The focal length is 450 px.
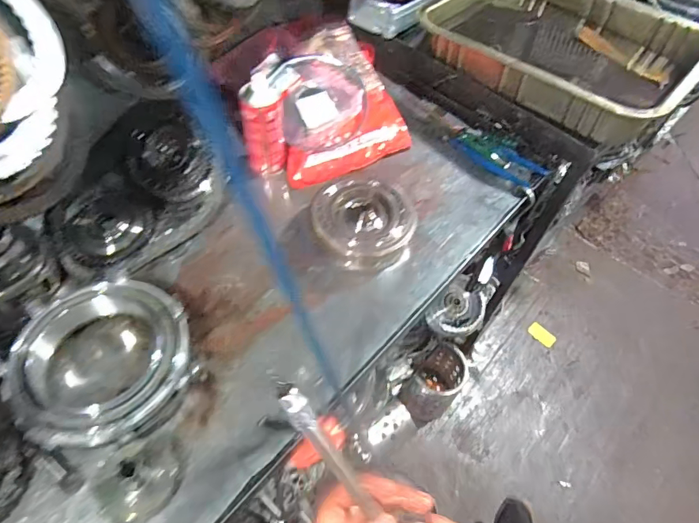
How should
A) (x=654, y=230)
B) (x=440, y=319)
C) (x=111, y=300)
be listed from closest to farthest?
1. (x=111, y=300)
2. (x=440, y=319)
3. (x=654, y=230)

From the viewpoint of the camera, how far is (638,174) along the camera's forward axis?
6.836 ft

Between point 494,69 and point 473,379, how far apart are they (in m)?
0.99

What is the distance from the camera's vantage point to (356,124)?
89.9 cm

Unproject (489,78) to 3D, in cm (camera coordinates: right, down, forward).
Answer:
(27.1, -35.5, 87.6)

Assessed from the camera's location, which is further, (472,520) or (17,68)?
(472,520)

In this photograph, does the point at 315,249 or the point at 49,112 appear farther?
the point at 315,249

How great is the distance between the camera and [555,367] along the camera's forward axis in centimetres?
152.0

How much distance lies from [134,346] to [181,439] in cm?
17.4

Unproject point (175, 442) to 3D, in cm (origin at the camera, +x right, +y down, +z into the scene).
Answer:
(-23.3, 24.3, 60.7)

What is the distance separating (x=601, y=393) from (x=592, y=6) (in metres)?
1.13

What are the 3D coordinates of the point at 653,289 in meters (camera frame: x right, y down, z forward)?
(1.114, 0.103, 1.671)

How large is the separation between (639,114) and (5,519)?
1.06m

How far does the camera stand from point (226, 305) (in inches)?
28.44

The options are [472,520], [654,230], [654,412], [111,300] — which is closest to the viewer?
[111,300]

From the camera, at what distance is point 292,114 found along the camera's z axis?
0.90 meters

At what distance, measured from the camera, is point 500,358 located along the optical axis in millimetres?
1534

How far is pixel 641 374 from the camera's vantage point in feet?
4.92

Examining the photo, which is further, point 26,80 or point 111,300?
point 111,300

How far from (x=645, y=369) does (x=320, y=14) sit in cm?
147.5

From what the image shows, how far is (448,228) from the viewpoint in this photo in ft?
2.63

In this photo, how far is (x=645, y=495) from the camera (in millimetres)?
1320

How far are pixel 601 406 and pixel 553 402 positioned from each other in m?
0.15
